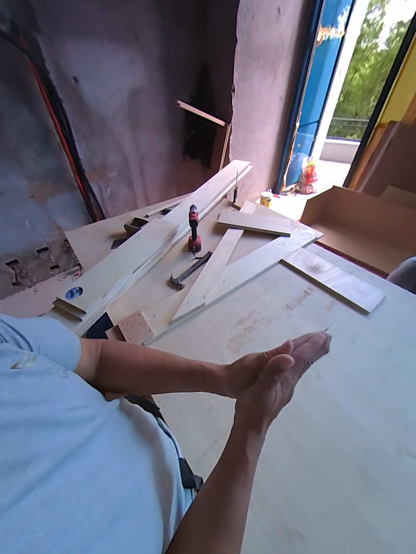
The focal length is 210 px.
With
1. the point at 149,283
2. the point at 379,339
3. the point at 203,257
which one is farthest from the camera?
the point at 203,257

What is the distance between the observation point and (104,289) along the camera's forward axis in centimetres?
94.6

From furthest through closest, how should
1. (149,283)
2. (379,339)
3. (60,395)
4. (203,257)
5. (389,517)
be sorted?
(203,257)
(149,283)
(379,339)
(389,517)
(60,395)

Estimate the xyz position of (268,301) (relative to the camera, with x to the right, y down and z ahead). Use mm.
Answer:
(277, 114, 990)

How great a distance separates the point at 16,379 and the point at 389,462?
0.887 metres

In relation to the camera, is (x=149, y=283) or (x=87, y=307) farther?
(x=149, y=283)

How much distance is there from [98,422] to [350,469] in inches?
27.76

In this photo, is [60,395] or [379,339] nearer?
[60,395]

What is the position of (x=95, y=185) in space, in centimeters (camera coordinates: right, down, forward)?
(-105.4, -85.9, 200.8)

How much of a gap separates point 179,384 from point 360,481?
60.5cm

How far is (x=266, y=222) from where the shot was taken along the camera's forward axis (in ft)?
4.703

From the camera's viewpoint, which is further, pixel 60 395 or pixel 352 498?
pixel 352 498

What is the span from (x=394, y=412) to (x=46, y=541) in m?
0.913

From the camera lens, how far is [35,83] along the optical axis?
1.383m

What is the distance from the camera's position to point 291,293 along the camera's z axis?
102.6cm

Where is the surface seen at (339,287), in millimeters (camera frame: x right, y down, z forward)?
(639, 49, 1046)

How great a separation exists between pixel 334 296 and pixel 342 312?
98mm

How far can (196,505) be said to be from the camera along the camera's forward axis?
0.297 meters

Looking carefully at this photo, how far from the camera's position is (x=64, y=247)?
2.094 meters

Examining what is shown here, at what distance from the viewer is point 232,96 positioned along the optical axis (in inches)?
79.78

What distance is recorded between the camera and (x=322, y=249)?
4.130ft

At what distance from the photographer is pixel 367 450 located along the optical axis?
0.617 metres

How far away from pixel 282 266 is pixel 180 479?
100.5 centimetres
